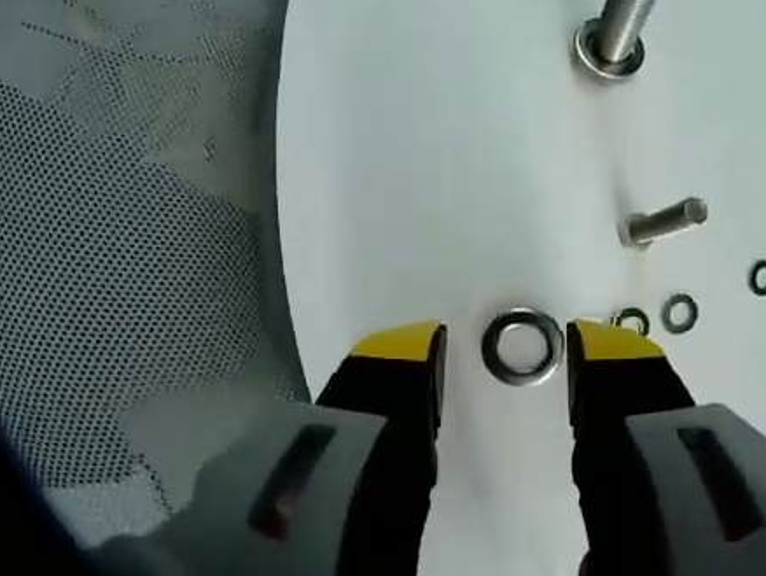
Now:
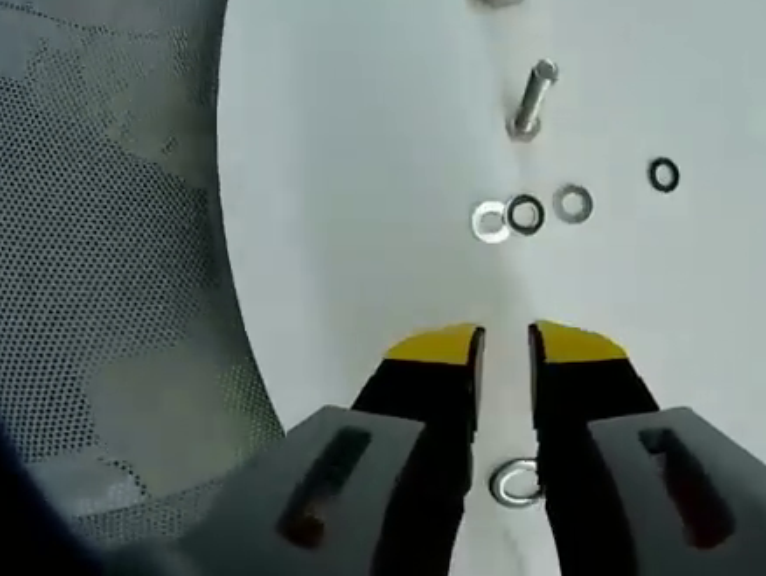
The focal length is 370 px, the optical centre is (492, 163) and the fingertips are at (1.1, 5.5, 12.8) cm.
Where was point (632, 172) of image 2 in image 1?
[734, 277]
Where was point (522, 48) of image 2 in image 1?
[631, 137]
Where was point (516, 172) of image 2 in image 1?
[625, 278]
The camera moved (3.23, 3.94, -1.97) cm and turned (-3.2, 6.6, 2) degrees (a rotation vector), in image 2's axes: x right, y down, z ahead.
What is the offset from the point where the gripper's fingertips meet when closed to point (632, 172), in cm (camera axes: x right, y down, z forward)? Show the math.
Match in image 1: (734, 277)
Lens distortion: too large to triangulate
Depth: about 19.1 cm
Right of the camera: about 7.6 cm
Down from the camera: about 0.5 cm
Offset = (right, down, depth) - fingertips = (7.6, 0.5, 19.1) - (1.1, 5.5, 12.8) = (6.5, -5.0, 6.3) cm
Between the fingers? no
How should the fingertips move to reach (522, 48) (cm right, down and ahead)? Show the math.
Match in image 1: (631, 137)
Lens distortion: small
Without the rotation = (631, 137) rotated by (3.2, -6.6, -2) degrees = (584, 113)
Disparity in y = 113 - 48 = 65 px
Pixels from centre = 113 - 163 = -50 px
Depth = (focal length * move down - pixels from centre * move ahead) / disparity = (370 * 3.94 - (-50) * (-1.97)) / 65 = (1457.8 - 98.5) / 65 = 1359.3 / 65 = 20.9 cm
Right of the camera: about 1.7 cm
Down from the camera: about -6.8 cm
Offset = (right, down, depth) - fingertips = (1.7, -6.8, 20.9) - (1.1, 5.5, 12.8) = (0.6, -12.3, 8.1) cm
Between the fingers? no
